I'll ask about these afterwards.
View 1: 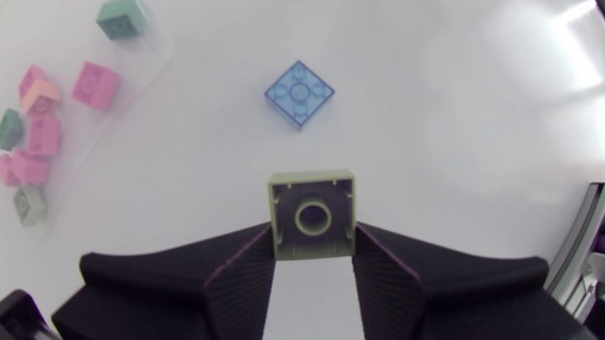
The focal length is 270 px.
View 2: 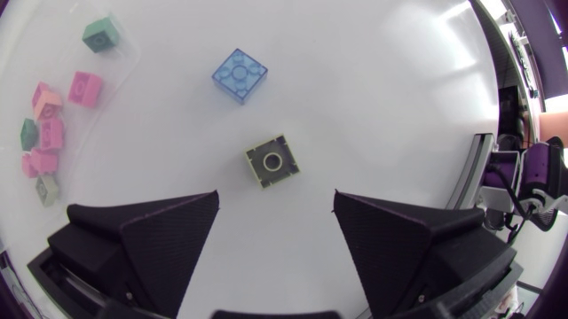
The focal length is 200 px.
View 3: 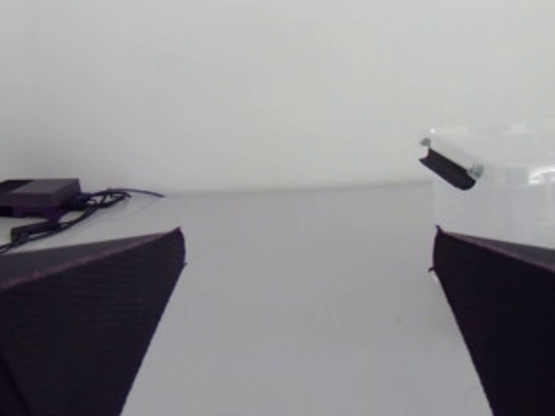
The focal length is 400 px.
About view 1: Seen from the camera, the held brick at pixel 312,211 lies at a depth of 0.102 meters.
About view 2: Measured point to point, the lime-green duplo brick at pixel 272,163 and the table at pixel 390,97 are 0.140 meters apart.
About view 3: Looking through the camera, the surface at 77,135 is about 0.813 meters away.
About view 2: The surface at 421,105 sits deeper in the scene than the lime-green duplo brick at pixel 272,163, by 0.041 meters.
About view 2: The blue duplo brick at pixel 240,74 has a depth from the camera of 0.143 meters.
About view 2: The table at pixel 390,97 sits 0.181 meters from the camera.
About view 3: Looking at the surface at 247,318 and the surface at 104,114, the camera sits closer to the surface at 247,318.
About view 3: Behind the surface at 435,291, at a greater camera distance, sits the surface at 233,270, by 0.098 meters.
